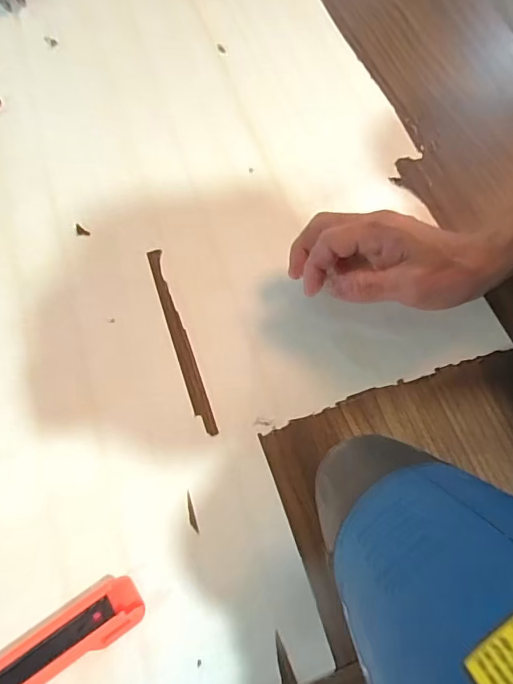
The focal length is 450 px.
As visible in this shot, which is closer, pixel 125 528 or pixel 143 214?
pixel 125 528

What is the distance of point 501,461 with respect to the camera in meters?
0.28

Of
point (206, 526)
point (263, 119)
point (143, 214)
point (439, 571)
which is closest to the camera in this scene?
point (439, 571)

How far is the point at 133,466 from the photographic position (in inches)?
12.64

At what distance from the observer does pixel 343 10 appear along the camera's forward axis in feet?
1.69

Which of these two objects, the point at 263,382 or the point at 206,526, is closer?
the point at 206,526

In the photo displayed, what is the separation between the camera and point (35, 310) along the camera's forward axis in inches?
15.65

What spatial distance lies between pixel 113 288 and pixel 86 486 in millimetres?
159

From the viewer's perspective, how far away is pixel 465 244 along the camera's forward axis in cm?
29.7

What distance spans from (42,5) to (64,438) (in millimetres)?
525

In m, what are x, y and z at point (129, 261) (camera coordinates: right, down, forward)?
(-0.101, -0.064, 0.403)

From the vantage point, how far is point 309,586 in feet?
0.90

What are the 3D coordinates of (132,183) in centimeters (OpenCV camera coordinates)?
(-10.8, -14.2, 44.7)

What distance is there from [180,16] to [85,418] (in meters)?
0.47

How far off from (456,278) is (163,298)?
0.740 feet

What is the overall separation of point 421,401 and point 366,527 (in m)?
0.20

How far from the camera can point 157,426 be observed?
0.33 meters

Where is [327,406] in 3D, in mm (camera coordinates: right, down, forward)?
(53, 48, 320)

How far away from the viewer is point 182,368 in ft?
1.15

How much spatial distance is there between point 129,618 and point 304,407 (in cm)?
16.6

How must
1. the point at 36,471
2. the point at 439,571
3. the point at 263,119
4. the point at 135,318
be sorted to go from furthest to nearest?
the point at 263,119 > the point at 135,318 > the point at 36,471 > the point at 439,571

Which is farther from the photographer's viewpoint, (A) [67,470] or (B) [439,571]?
(A) [67,470]

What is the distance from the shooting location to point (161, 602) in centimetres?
28.1
